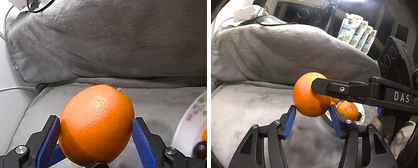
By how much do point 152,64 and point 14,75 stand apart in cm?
39.1

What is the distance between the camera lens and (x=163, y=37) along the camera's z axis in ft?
0.516

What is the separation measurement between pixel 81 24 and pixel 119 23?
0.054 meters

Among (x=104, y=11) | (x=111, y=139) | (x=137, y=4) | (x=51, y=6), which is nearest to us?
(x=111, y=139)

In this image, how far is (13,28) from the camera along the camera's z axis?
331 millimetres

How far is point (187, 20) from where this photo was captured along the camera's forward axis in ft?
0.417

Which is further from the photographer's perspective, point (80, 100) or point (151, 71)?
point (151, 71)

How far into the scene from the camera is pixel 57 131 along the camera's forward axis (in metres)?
0.114

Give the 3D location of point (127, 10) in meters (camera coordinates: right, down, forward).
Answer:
(0.026, -0.076, 0.150)

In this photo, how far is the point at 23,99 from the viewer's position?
437 millimetres

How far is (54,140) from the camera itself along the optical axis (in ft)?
0.337

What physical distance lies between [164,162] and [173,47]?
0.434 ft

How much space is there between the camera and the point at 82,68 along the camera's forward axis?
322 mm

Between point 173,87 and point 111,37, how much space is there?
127 mm

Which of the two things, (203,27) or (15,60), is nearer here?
(203,27)

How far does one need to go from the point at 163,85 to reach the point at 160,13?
137mm

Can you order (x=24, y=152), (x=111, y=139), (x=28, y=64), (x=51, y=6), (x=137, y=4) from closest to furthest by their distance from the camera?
(x=24, y=152)
(x=111, y=139)
(x=137, y=4)
(x=51, y=6)
(x=28, y=64)

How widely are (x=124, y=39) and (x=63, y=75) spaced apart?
0.735 ft

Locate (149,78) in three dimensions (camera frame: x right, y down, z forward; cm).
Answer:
(7.9, -0.9, 26.1)

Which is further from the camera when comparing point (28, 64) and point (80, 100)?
point (28, 64)

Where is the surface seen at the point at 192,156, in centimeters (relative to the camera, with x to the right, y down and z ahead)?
(10.3, 8.3, 14.4)

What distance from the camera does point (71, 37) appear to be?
232 millimetres

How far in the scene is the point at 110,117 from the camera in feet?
0.390
